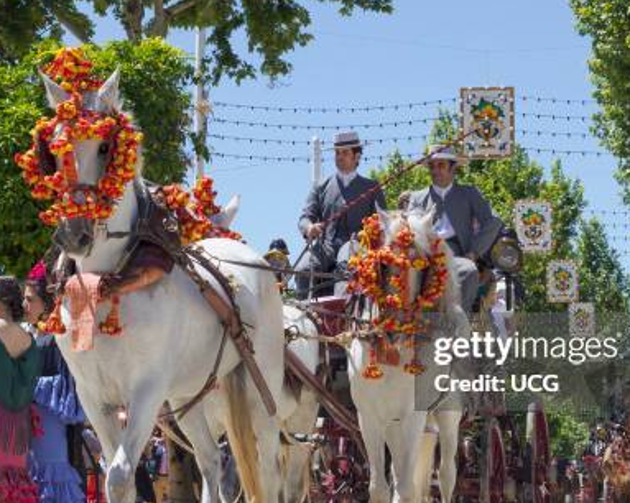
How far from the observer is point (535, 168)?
61.3m

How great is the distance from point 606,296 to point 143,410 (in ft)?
204

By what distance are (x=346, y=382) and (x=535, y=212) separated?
1081 inches

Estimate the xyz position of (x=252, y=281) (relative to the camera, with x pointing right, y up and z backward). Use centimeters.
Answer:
(-43, -21, -1190)

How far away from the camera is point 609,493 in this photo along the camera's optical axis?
3414 cm

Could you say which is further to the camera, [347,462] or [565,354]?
[565,354]

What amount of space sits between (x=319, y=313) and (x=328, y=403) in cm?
79

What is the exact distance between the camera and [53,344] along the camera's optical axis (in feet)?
42.5

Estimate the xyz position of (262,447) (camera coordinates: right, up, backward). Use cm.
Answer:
(-36, -134, -1182)

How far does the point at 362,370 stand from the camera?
12.5 meters

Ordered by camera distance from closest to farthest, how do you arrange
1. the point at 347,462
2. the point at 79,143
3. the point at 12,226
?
the point at 79,143 → the point at 347,462 → the point at 12,226

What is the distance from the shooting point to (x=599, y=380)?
1419 inches

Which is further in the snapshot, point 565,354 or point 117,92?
point 565,354

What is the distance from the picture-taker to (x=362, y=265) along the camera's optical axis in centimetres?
1236

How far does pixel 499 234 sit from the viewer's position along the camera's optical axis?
48.2 feet

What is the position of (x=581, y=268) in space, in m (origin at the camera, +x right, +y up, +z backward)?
(11.13, -0.72, -72.21)

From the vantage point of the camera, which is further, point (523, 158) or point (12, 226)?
point (523, 158)

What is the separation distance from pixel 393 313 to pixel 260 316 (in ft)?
3.47

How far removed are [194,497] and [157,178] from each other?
445cm

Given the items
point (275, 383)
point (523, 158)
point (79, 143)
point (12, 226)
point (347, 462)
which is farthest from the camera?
point (523, 158)

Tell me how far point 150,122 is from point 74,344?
12.3 meters

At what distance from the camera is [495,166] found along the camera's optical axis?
60213 mm

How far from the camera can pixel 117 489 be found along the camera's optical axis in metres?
10.1
